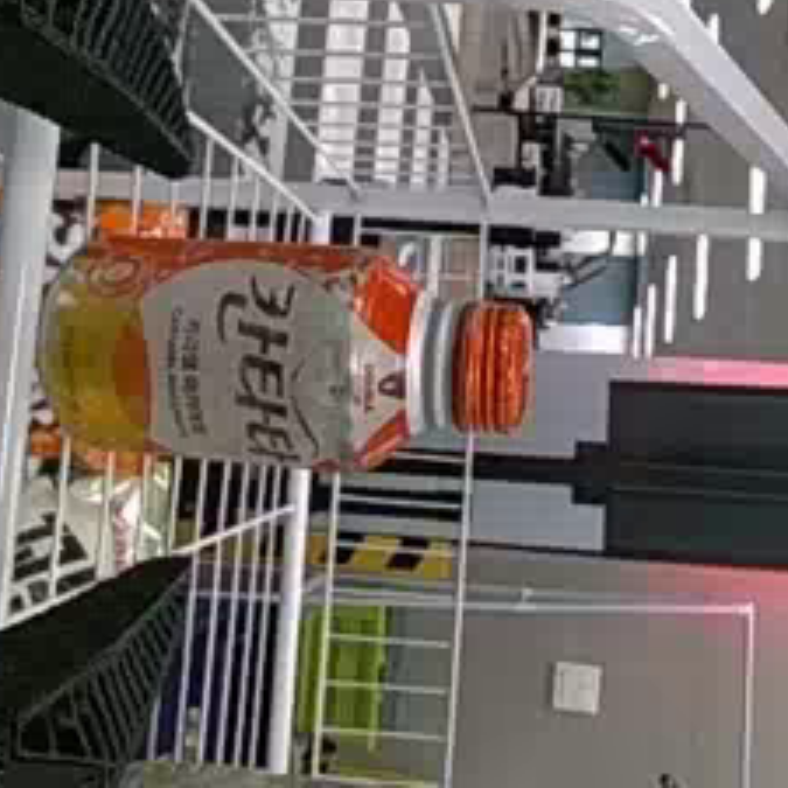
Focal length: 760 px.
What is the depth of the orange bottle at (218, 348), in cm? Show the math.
Physical size ~ 12.9 cm
Endpoints: (44, 335), (526, 372)
Apparent size = sqrt((526 - 44)**2 + (372 - 335)**2) = 483 px
Depth = focal length * physical size / apparent size = 760 * 12.9 / 483 = 20.3 cm
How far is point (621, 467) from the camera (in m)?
1.336
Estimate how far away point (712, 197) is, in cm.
725.6
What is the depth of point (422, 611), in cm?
204.3
